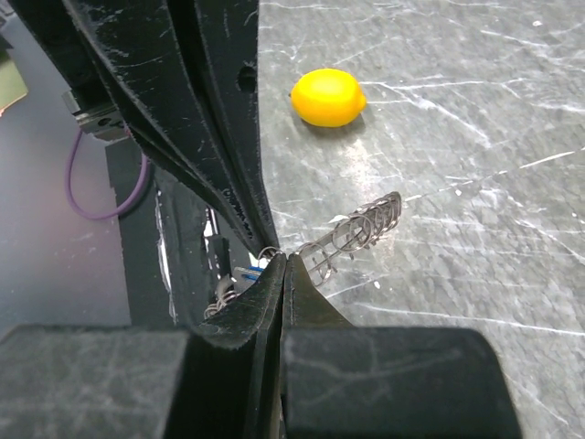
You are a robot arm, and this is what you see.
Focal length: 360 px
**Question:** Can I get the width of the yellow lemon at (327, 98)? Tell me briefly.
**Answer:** roughly 7.7 centimetres

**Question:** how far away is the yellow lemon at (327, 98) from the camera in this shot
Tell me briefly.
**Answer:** Maybe 40.9 centimetres.

